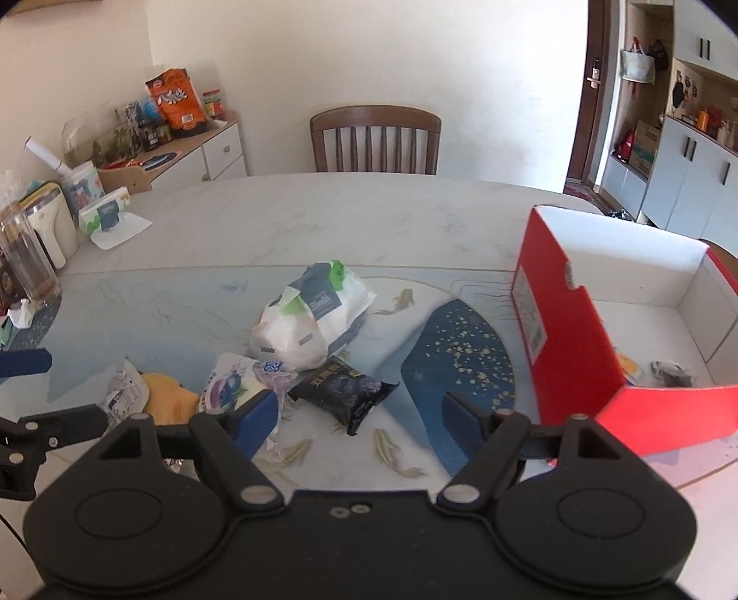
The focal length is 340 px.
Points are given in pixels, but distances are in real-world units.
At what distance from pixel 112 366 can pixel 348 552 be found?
37.5 cm

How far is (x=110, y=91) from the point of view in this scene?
71.1 cm

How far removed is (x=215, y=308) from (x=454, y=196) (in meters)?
0.41

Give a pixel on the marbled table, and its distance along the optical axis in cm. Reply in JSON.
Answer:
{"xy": [323, 217], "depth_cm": 49.5}

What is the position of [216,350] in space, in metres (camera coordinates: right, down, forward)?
(-0.144, 0.033, 0.316)

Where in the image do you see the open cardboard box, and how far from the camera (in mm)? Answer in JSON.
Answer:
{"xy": [572, 332], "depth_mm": 211}

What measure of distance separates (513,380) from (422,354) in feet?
0.28

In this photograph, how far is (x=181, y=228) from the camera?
504 millimetres

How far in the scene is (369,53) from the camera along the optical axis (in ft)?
3.00

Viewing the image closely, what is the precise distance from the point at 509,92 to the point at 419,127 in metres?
0.37

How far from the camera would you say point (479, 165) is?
1166mm

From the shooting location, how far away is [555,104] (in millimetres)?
942

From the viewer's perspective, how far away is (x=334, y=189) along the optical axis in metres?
0.56

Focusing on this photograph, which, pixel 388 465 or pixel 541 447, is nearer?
pixel 541 447

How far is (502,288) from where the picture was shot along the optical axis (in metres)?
0.37

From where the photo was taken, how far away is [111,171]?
2.040ft

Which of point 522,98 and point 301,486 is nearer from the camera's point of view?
point 301,486

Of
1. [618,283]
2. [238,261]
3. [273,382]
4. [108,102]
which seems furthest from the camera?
[108,102]

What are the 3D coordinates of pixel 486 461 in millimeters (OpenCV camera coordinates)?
(27, 32, 67)

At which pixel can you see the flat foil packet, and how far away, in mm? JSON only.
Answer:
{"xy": [344, 392], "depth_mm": 242}
